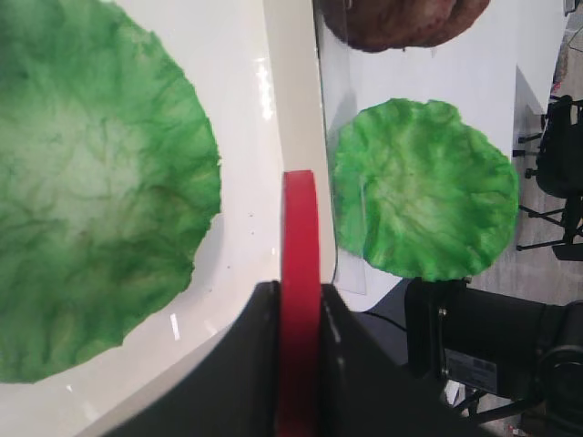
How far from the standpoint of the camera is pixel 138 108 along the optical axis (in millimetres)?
153

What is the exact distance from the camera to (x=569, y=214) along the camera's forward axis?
2686mm

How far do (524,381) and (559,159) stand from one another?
223.0 centimetres

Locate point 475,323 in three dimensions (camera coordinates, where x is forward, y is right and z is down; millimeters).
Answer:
(406, 166, 113)

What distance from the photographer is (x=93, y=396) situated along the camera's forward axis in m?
0.176

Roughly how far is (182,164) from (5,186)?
5.8 centimetres

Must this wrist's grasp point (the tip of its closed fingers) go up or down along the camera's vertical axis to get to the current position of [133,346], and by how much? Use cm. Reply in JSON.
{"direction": "down", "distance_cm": 3.3}

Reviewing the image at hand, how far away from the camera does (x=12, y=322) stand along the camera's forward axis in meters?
0.131

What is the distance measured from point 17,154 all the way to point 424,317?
0.380 metres

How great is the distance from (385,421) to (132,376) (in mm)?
156

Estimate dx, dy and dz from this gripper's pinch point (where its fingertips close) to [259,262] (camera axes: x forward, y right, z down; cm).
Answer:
(11.7, -1.9, 0.6)

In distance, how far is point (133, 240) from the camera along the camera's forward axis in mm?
156

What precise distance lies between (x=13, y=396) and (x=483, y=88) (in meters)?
0.465

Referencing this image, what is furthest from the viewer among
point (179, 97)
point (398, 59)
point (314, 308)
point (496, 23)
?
point (496, 23)

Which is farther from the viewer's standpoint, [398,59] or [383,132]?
[398,59]

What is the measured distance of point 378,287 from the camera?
0.350m

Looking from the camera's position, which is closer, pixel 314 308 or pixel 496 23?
pixel 314 308

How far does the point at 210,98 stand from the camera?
0.200 meters

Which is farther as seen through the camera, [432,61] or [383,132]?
[432,61]

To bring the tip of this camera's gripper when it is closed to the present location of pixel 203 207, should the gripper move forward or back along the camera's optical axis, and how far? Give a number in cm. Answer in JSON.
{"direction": "forward", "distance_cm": 5.4}

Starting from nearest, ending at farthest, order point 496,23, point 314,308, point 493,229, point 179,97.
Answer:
point 314,308 → point 179,97 → point 493,229 → point 496,23

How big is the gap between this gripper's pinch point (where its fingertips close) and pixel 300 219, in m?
0.032

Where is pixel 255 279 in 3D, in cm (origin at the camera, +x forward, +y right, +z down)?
(23.8, -2.0, 4.3)

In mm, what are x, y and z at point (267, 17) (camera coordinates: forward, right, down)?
(217, -12, -88)

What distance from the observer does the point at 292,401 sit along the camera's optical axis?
89 millimetres

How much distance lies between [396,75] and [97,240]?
0.825 feet

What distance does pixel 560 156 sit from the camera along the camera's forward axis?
226.7cm
